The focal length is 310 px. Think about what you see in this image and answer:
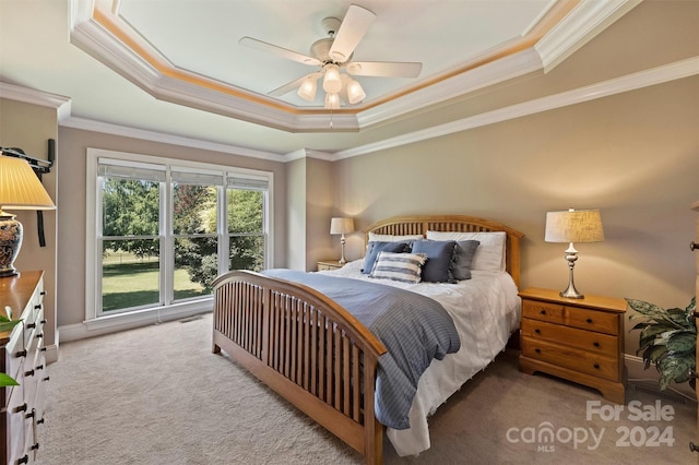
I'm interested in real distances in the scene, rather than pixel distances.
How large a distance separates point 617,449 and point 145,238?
4978 millimetres

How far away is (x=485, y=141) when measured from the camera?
347cm

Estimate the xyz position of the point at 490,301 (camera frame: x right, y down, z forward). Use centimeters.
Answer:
(119, 58, 256)

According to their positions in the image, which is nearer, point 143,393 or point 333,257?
point 143,393

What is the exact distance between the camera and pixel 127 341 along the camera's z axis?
11.3ft

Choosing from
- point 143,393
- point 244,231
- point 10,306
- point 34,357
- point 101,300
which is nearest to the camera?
point 10,306

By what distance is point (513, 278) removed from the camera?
3.13 m

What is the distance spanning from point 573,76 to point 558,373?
2439 mm

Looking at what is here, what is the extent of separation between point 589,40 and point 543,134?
103 centimetres

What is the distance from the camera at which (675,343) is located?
1.84m

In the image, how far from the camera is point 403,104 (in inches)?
133

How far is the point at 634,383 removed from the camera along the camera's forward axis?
247 cm

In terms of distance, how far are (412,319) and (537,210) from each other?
6.98ft

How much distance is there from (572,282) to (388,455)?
2.03m

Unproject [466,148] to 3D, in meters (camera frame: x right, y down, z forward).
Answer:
(1.39, -0.99, 3.62)

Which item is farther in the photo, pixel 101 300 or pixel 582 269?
pixel 101 300

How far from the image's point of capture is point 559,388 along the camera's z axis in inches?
94.7

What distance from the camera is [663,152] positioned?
2434mm

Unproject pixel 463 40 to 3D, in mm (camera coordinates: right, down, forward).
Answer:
(895, -1503, 2396)

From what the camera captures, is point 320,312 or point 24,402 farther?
point 320,312

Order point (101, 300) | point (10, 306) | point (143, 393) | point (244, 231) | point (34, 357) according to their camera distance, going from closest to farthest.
point (10, 306) → point (34, 357) → point (143, 393) → point (101, 300) → point (244, 231)

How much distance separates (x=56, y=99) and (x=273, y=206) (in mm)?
2881

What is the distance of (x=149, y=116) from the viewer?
342cm
